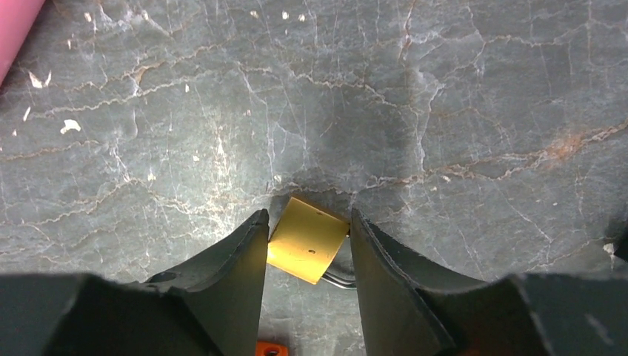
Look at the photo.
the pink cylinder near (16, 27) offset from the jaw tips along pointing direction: 49 mm
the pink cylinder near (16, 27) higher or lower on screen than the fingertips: higher
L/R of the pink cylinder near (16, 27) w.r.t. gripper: left
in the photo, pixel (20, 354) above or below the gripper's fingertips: below
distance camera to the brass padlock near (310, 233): 141 mm
